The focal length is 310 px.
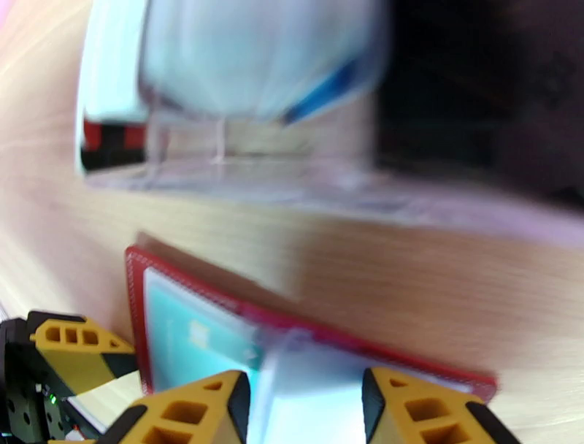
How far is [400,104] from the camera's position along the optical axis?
0.076m

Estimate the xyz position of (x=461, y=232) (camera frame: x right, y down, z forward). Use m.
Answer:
(0.045, 0.001, 0.079)

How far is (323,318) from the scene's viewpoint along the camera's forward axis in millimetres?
99

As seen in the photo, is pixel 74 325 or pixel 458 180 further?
pixel 74 325

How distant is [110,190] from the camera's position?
0.391 feet

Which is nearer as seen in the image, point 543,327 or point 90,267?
point 543,327

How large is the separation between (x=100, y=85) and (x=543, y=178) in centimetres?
10.9

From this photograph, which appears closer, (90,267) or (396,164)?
(396,164)

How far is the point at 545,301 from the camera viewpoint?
0.240ft

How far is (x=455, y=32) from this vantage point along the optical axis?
0.064 m

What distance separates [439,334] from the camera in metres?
0.088

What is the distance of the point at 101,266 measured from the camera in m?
0.135

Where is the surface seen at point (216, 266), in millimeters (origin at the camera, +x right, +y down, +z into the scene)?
(-31, 13, 108)

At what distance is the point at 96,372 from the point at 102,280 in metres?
0.055

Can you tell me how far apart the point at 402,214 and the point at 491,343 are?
0.055 metres

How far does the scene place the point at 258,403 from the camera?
107mm

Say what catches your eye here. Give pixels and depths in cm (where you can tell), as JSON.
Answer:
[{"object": "card holder", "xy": [136, 292], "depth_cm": 12.0}, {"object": "teal card", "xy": [182, 343], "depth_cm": 11.3}, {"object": "clear pocket leaf", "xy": [306, 380]}]
